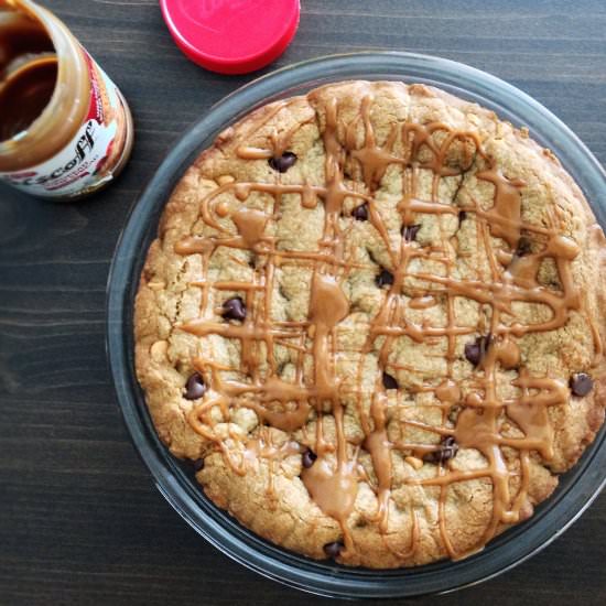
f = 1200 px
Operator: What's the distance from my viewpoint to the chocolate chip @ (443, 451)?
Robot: That's 50 centimetres.
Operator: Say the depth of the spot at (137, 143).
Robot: Around 56 centimetres.
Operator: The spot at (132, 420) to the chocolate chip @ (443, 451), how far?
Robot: Estimated: 14 centimetres.
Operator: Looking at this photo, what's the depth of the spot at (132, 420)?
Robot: The depth is 54 centimetres.
